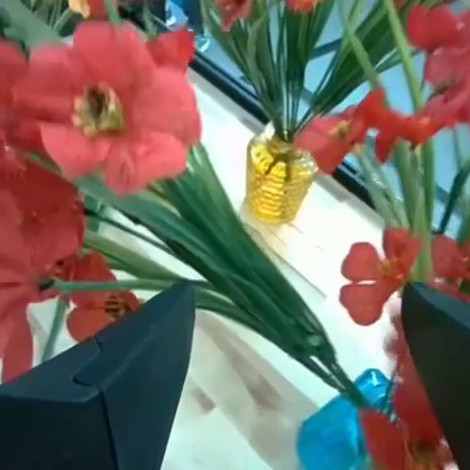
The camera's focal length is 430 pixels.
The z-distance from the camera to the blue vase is 26.8 cm.
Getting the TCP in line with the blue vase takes 2.9 cm to the right and 16.1 cm down.
